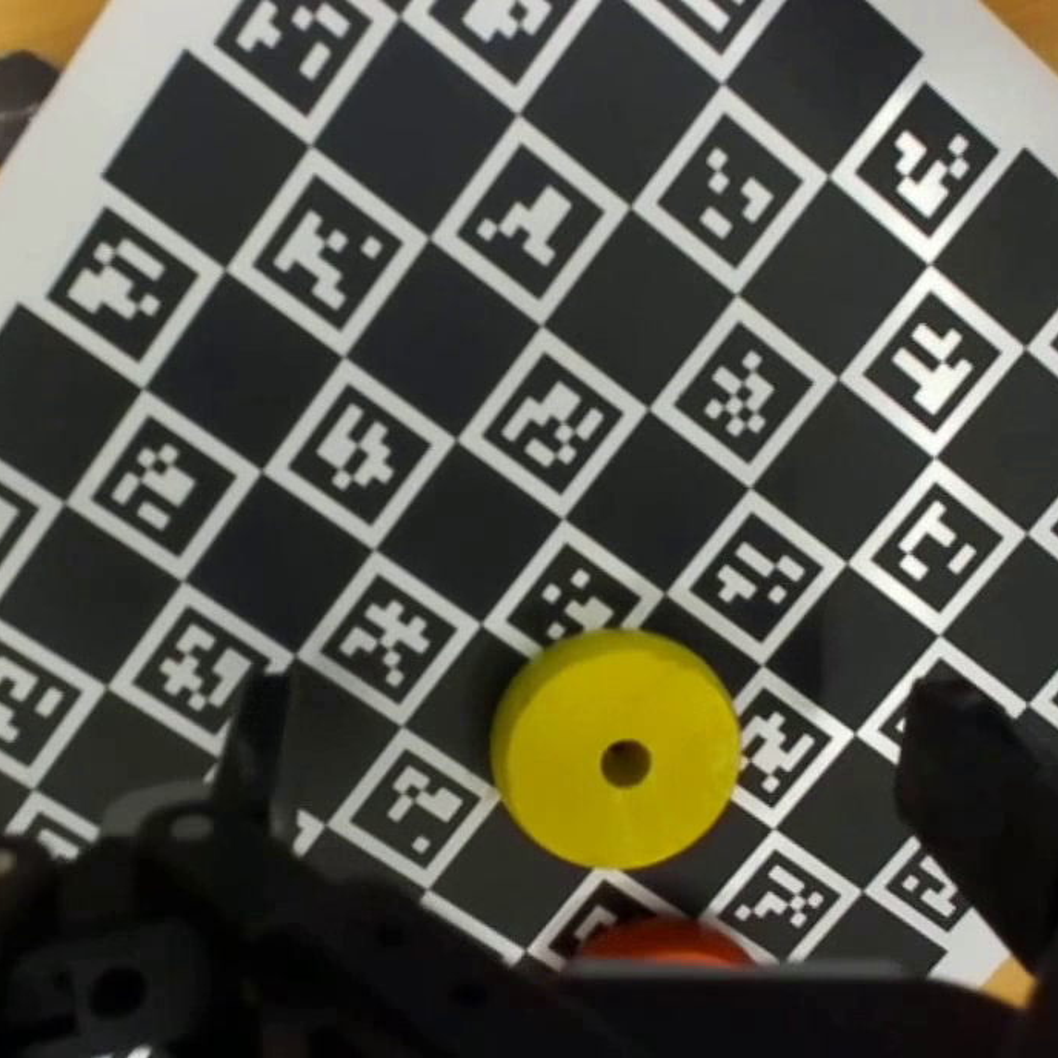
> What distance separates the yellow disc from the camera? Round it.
17 centimeters
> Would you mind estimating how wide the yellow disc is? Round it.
4 centimeters
